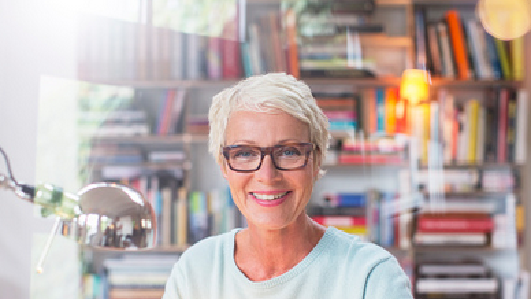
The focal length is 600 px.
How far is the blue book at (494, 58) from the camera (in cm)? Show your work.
Edge pixels: (488, 34), (498, 79)
Real span ~ 17.4 cm
Span in pixels = sqrt((498 - 488)**2 + (79 - 34)**2) = 46 px
Depth = focal length * real span / span in pixels = 600 * 17.4 / 46 = 227.0 cm
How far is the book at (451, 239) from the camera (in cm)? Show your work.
Edge pixels: (414, 239), (488, 239)
Real span ~ 28.6 cm
Span in pixels = 488 - 414 = 74 px
Depth = focal length * real span / span in pixels = 600 * 28.6 / 74 = 231.9 cm
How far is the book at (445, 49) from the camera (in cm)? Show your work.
Edge pixels: (442, 20), (450, 77)
Real span ~ 21.8 cm
Span in pixels = sqrt((450 - 442)**2 + (77 - 20)**2) = 58 px
Depth = focal length * real span / span in pixels = 600 * 21.8 / 58 = 225.5 cm
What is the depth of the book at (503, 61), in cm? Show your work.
Edge pixels: (498, 39), (508, 79)
Real span ~ 15.8 cm
Span in pixels = sqrt((508 - 498)**2 + (79 - 39)**2) = 41 px
Depth = focal length * real span / span in pixels = 600 * 15.8 / 41 = 231.2 cm
